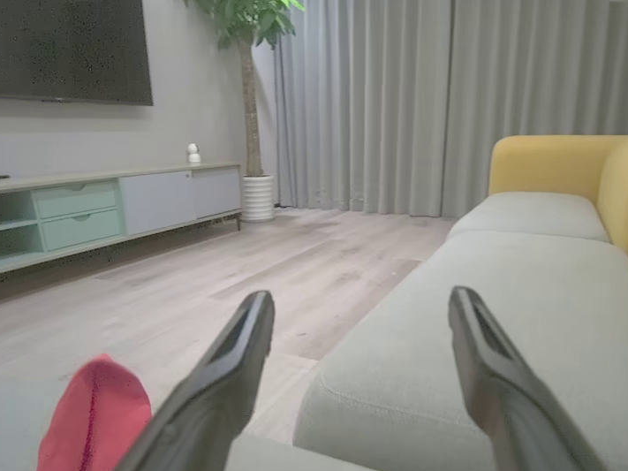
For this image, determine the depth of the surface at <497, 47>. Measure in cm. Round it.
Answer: Approximately 325 centimeters.
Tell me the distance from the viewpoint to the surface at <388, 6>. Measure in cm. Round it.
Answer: Approximately 357 centimeters.
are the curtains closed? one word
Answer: Yes
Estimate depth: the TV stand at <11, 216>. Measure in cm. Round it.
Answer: Approximately 210 centimeters.
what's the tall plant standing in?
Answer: It's standing in a white ribbed pot on the floor.
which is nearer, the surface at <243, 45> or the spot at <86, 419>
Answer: The spot at <86, 419>.
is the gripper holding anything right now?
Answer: No, the gripper is open with nothing between its fingers.
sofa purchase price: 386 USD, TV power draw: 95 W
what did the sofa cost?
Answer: The sofa cost 386 USD.
